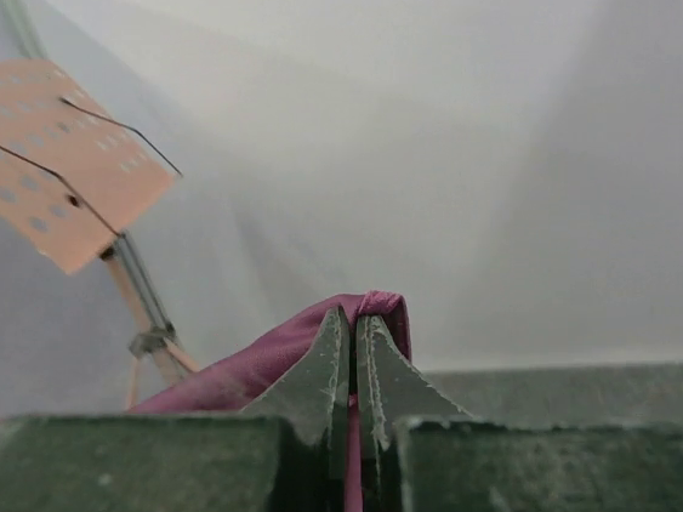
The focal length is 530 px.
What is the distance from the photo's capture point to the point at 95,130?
29.48 inches

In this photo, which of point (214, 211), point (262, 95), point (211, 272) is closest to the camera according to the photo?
point (262, 95)

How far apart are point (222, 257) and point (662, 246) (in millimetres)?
788

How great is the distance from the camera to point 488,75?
758 mm

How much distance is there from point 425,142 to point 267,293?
45.2 centimetres

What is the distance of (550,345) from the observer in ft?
2.926

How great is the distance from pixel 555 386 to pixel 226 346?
699 mm

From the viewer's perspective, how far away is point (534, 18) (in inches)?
27.83

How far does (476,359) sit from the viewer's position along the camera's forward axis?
0.955 meters

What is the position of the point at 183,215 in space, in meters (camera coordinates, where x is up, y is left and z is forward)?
(0.081, 0.316, 1.067)

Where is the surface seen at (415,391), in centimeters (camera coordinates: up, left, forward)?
(-2.2, -1.2, 8.6)

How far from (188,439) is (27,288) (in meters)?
1.088

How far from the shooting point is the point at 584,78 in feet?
2.343

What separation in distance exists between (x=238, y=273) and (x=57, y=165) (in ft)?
1.581

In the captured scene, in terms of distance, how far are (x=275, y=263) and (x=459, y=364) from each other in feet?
1.305

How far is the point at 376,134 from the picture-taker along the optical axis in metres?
0.855

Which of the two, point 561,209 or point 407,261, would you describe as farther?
point 407,261

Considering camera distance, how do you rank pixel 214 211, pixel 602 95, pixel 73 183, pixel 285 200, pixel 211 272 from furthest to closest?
1. pixel 211 272
2. pixel 214 211
3. pixel 285 200
4. pixel 602 95
5. pixel 73 183

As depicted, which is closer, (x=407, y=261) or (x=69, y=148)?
(x=69, y=148)

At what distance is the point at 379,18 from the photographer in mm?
777

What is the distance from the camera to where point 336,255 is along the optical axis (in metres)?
0.978

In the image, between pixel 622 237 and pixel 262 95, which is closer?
pixel 622 237

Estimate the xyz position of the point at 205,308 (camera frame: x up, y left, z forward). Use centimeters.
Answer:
(-11.5, 29.6, 115.7)
